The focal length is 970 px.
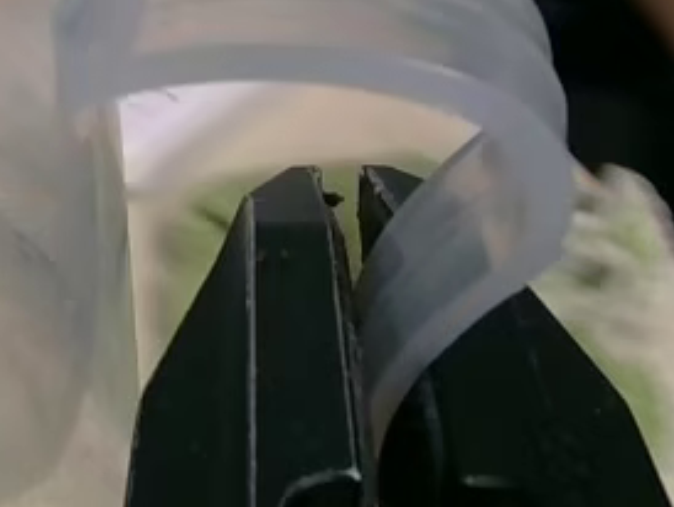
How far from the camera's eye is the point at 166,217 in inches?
13.92

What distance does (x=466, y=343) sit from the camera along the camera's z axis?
2.74 inches

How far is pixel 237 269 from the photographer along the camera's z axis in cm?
7.3

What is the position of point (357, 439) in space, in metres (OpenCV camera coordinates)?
(0.001, 0.011, 0.063)

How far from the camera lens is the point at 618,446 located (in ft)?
0.22

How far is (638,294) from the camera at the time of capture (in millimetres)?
352

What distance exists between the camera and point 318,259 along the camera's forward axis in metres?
0.07

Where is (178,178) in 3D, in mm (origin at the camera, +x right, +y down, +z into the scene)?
(-61, -29, 371)

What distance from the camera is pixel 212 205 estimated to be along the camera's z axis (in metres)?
0.35

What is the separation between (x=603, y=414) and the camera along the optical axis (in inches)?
2.71

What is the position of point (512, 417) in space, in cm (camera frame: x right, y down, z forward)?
(1.1, 1.0, 6.6)

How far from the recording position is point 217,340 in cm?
6.8
